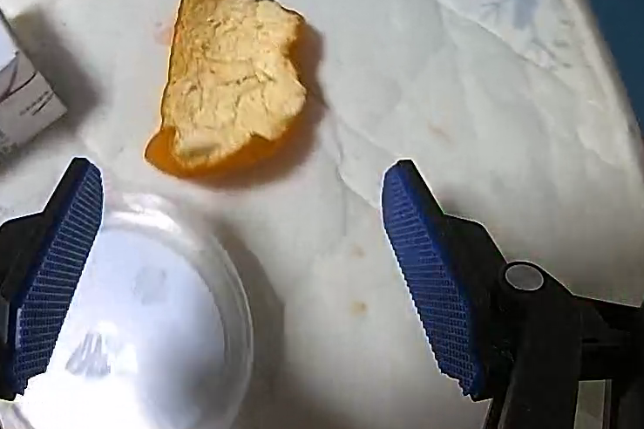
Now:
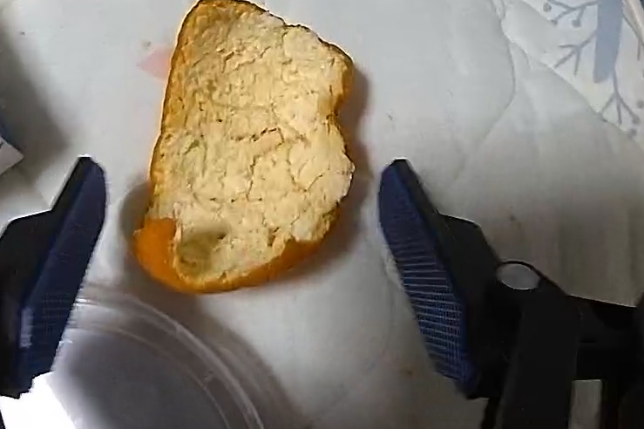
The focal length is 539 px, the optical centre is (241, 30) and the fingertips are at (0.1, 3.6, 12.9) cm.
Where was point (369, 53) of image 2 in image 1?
[323, 18]
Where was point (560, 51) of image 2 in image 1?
[483, 8]
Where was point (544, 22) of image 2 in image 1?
out of view
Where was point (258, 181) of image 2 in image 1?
[240, 112]
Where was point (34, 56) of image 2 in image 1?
[73, 39]
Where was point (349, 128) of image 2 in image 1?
[306, 69]
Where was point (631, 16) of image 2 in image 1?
out of view
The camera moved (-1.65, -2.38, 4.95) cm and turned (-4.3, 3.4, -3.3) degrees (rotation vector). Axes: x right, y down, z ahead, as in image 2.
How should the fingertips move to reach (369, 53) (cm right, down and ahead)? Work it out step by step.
Same point in image 1: (323, 18)
Lens distortion: small
Without the rotation = (323, 18) rotated by (4.3, -3.4, 3.3) degrees = (293, -19)
Shift in x = 293 - 369 = -76 px
Pixels from centre = 293 - 241 = 52 px
Depth = (focal length * move right - pixels from centre * move ahead) / shift = (539 * (-1.65) - 52 * 4.95) / (-76) = (-889.35 - 257.4) / (-76) = -1146.75 / (-76) = 15.1 cm
Right of the camera = (x - centre x) * depth / focal length = (369 - 241) * 15.1 / 539 = 3.6 cm
Down from the camera = (y - centre y) * depth / focal length = (53 - 30) * 15.1 / 539 = 0.6 cm
From the fingertips = (right, down, depth) - fingertips = (3.6, 0.6, 15.1) - (0.1, 3.6, 12.9) = (3.5, -3.0, 2.2) cm
Between the fingers? no
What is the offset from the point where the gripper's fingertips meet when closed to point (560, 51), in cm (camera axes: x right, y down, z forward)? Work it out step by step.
Same point in image 1: (483, 8)
Lens distortion: too large to triangulate
Depth ~ 14.2 cm
Right of the camera ~ 9.6 cm
Down from the camera ~ 0.6 cm
From the fingertips = (right, down, depth) - fingertips = (9.6, 0.6, 14.2) - (0.1, 3.6, 12.9) = (9.5, -3.0, 1.3) cm
Between the fingers? no
